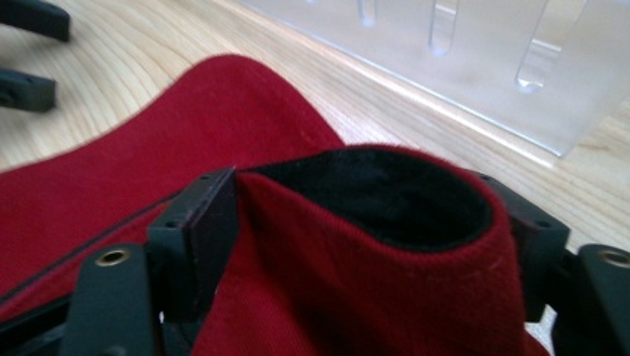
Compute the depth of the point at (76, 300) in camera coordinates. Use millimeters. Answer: 53 millimeters
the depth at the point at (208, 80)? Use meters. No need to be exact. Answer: 0.18 meters
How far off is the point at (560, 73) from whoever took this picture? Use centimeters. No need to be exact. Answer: 12 centimeters
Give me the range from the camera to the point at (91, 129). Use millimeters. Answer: 189 millimeters
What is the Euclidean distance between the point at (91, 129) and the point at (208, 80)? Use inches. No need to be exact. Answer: 3 inches
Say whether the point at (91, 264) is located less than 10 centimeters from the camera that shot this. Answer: yes
